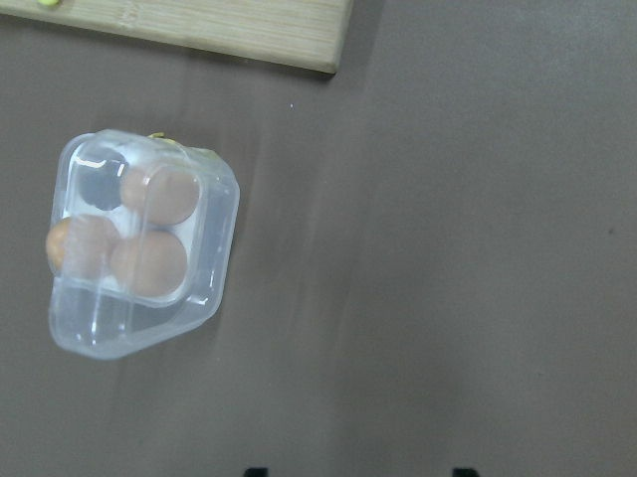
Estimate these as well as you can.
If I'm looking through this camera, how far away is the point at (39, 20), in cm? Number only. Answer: 34.3
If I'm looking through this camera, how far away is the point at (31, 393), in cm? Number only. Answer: 36.2
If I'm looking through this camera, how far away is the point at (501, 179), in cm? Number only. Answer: 28.6
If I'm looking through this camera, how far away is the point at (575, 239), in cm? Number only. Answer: 27.9
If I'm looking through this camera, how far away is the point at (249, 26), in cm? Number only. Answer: 29.7
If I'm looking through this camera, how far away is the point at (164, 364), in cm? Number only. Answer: 33.8
